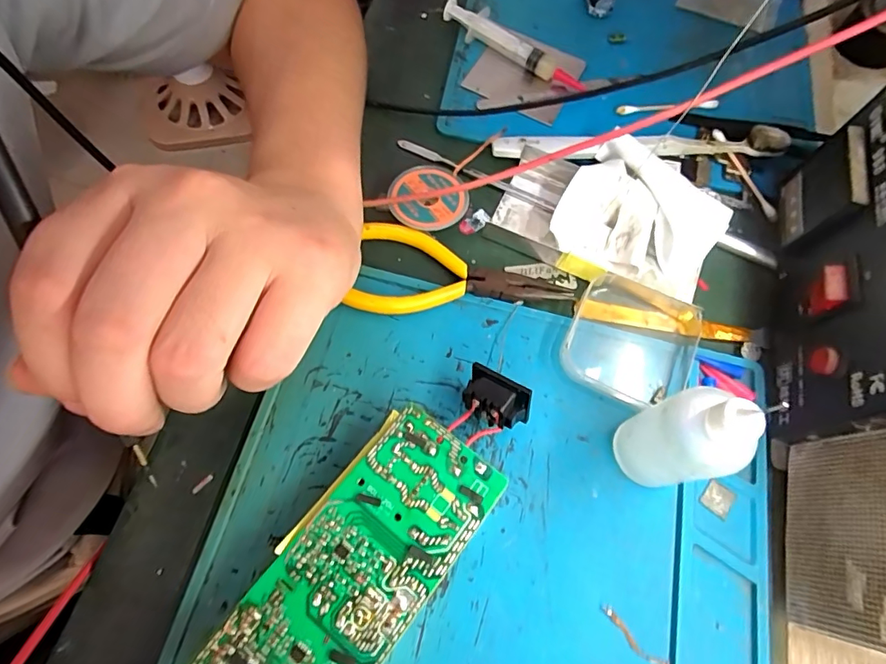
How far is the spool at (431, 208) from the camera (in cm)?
28.2
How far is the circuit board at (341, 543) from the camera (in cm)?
20.3
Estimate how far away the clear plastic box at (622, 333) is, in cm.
25.5
